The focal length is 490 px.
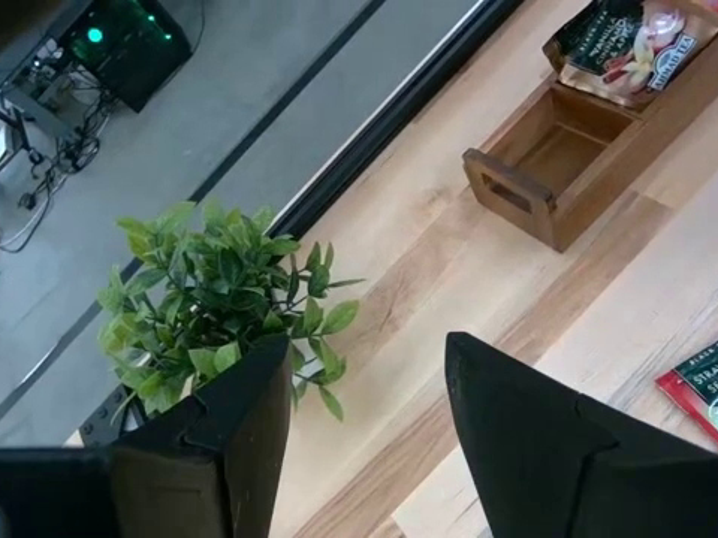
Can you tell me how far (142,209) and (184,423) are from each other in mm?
2335

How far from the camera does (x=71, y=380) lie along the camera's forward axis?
6.123 feet

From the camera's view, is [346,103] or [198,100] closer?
[346,103]

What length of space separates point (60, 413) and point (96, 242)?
0.803 meters

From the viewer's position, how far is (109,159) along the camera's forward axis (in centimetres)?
248.5

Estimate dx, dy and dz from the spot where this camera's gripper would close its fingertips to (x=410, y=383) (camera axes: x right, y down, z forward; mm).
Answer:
(33, 61, 235)

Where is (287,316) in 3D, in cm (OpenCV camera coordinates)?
(-4.6, 3.1, 31.2)

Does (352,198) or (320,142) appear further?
(320,142)

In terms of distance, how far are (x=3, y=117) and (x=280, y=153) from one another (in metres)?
2.077

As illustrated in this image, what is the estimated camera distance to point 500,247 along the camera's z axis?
36.2 centimetres

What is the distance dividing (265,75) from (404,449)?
7.062 ft

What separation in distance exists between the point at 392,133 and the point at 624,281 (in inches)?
9.22

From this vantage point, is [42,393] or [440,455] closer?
[440,455]

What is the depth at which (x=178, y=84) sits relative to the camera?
248.4 cm

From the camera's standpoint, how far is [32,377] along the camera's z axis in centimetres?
197.5

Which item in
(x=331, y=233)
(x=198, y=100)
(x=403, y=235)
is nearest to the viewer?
(x=403, y=235)

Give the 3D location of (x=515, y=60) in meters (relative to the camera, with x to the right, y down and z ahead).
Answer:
(0.136, -0.182, 0.433)

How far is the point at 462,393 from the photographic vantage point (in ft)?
0.316

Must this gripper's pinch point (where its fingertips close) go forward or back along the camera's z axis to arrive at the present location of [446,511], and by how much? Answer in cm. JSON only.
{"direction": "forward", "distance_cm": 18.9}

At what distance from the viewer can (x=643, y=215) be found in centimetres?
32.8

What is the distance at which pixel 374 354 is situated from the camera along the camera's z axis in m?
0.366

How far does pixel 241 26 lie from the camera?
96.68 inches

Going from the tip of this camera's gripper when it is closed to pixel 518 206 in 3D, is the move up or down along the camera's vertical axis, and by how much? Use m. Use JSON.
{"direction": "up", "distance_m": 0.062}

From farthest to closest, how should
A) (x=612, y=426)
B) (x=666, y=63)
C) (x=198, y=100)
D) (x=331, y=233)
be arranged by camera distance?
(x=198, y=100), (x=331, y=233), (x=666, y=63), (x=612, y=426)

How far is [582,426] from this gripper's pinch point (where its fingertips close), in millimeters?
51

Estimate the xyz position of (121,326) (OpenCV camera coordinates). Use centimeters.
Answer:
(-14.5, 3.5, 28.6)

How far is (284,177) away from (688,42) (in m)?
1.609
